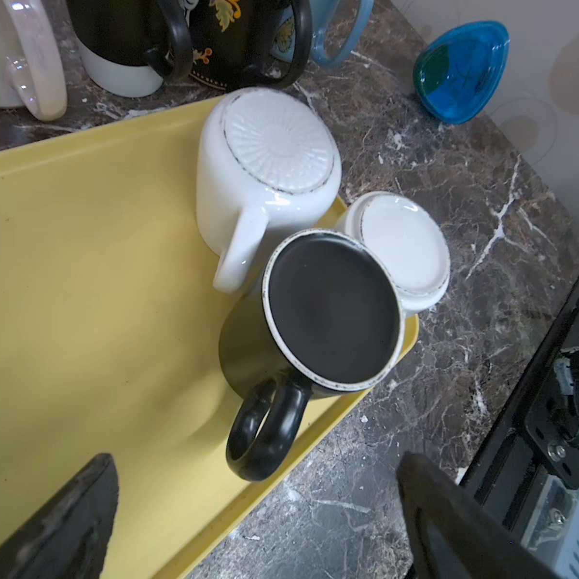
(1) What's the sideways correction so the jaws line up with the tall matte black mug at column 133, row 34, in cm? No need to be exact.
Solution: Looks like 9 cm to the left.
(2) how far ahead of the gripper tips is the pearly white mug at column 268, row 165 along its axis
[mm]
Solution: About 138 mm.
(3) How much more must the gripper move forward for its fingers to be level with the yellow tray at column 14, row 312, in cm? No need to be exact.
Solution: It's 11 cm.
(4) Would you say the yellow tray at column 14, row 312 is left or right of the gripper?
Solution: Should be left.
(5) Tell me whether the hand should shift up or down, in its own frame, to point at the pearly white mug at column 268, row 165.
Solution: Move up.
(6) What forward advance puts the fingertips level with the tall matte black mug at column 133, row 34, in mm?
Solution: 226 mm.
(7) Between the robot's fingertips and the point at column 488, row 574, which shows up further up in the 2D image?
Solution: In the 2D image, the robot's fingertips appear further up.
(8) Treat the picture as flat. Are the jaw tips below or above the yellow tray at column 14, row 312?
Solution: The jaw tips appear below the yellow tray at column 14, row 312 in the picture.
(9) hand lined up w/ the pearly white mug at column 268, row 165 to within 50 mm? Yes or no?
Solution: no
